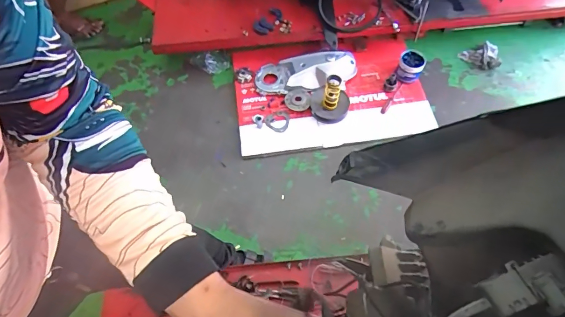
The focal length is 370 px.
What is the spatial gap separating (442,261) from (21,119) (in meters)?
0.39

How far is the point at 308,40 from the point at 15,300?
141.6 cm

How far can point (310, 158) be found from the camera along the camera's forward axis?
4.702ft

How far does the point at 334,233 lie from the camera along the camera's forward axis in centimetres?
131.0

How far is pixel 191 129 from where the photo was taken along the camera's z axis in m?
1.56

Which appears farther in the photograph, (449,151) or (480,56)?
(480,56)

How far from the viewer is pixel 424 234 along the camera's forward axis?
324 mm

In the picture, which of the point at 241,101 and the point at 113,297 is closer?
the point at 113,297

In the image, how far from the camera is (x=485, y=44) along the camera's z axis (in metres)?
1.64

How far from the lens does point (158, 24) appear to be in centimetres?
164.3

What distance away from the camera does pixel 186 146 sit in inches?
59.08

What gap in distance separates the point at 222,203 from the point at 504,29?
150.8 centimetres

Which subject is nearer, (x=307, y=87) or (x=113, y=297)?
(x=113, y=297)

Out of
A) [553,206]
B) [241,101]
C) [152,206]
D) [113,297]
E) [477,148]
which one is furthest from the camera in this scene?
[241,101]

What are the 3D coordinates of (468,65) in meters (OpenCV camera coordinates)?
(0.846, -0.425, 1.661)

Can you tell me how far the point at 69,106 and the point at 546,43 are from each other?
2031 mm

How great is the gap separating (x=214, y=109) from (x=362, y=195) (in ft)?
2.37

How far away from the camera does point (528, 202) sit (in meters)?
0.28

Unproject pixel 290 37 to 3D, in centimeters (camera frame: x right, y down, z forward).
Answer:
(3.3, -52.1, 157.7)

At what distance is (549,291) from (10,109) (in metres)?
0.41

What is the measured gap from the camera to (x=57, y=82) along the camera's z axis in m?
0.30

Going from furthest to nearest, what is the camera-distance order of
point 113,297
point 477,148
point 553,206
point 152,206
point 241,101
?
1. point 241,101
2. point 113,297
3. point 152,206
4. point 477,148
5. point 553,206

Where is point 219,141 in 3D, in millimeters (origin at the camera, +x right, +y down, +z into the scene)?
(-262, -72, 1512)
